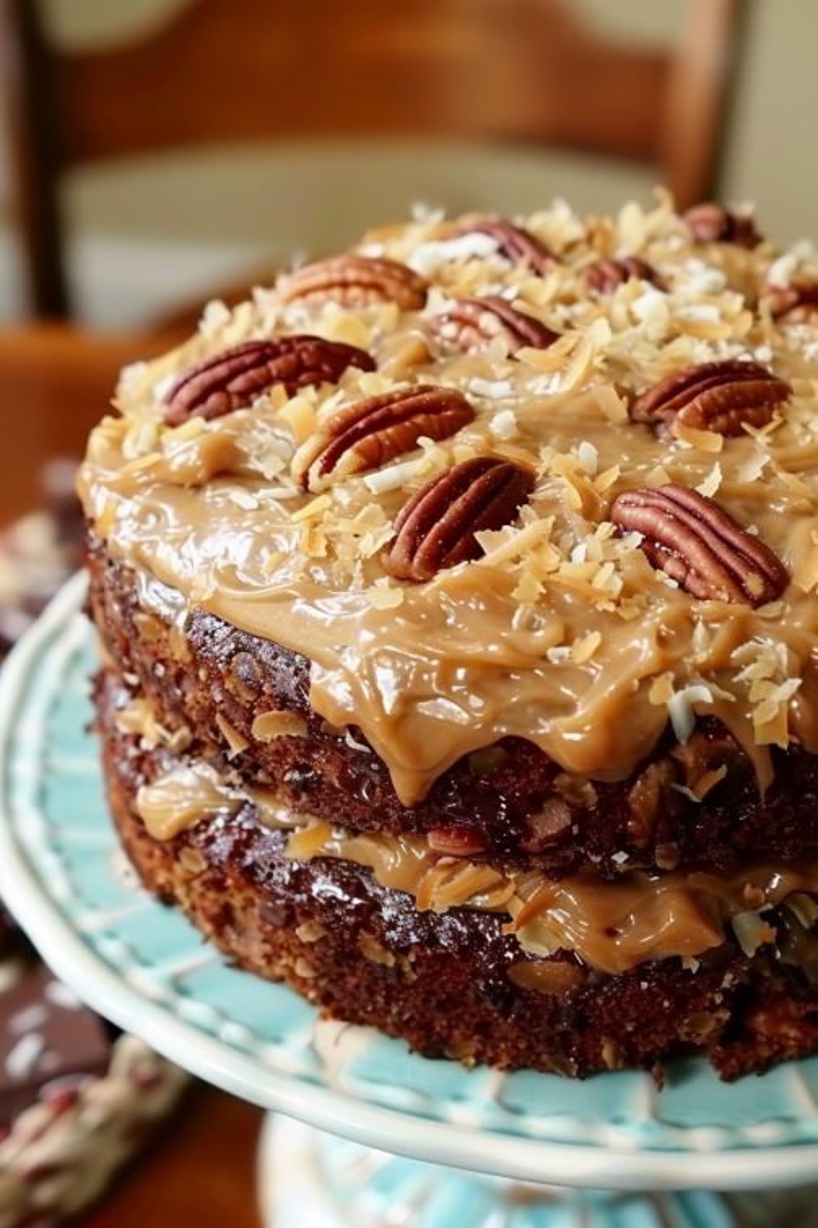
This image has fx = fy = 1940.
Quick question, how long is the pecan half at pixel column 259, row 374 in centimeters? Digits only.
3.4
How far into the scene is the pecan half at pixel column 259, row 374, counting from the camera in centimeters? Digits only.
31.8
